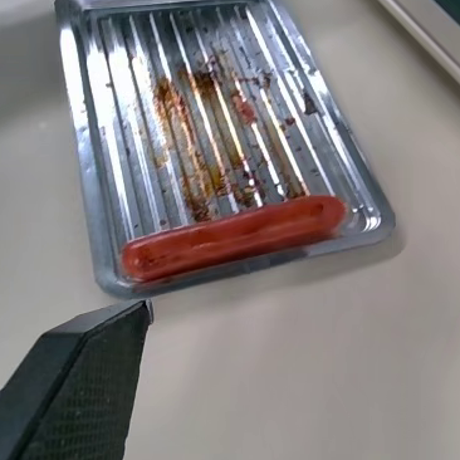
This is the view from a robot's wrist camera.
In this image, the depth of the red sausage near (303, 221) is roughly 22.9 centimeters.
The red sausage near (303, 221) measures 1.9 centimeters across.
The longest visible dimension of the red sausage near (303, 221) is 10.3 centimeters.
